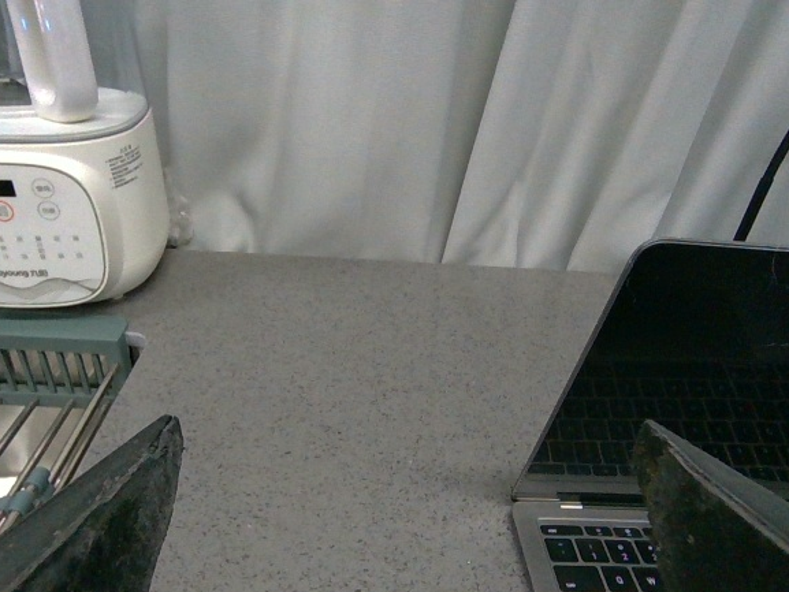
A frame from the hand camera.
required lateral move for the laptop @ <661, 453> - right
